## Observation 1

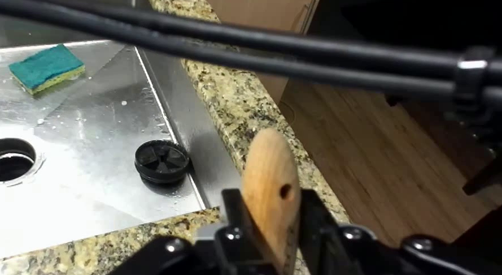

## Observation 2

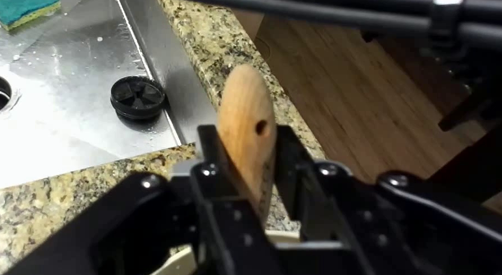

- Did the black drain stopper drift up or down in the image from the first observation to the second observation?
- Up.
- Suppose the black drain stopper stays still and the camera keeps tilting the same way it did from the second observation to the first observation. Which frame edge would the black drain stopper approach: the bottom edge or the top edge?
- The bottom edge.
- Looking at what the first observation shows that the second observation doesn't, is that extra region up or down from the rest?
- Up.
